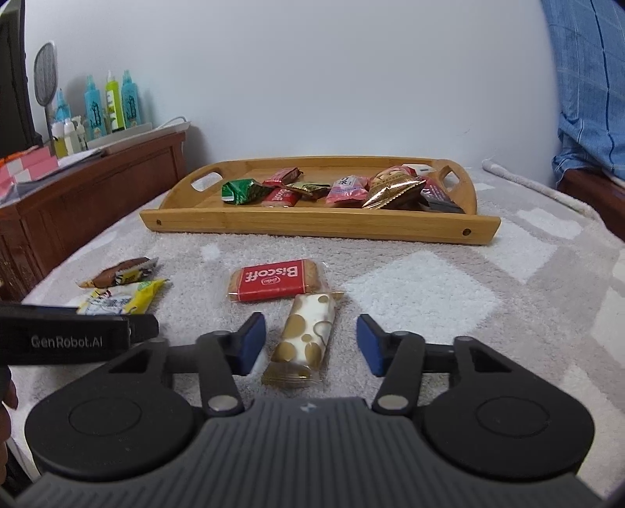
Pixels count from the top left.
**Question:** What's the straight distance from point (x=149, y=94) over to the bamboo tray at (x=312, y=227)?
**Answer:** Straight line: 77.2 centimeters.

**Question:** What's the straight distance from the green packet at (x=244, y=190) over to the gold packet at (x=392, y=192)?
**Answer:** Straight line: 16.7 centimeters.

**Question:** What's the straight distance from point (x=529, y=238) over to the red Biscoff packet at (x=271, y=281)?
**Answer:** Straight line: 25.3 centimeters.

**Question:** What's the straight distance from point (x=438, y=353) over to point (x=266, y=38)?
**Answer:** Straight line: 73.0 centimeters.

**Question:** What's the straight distance from point (x=333, y=50) over to point (x=286, y=278)?
**Answer:** Straight line: 58.6 centimeters.

**Question:** Compute the depth of the green packet at (x=244, y=190) in camera coordinates.
**Answer:** Around 32.6 centimeters.

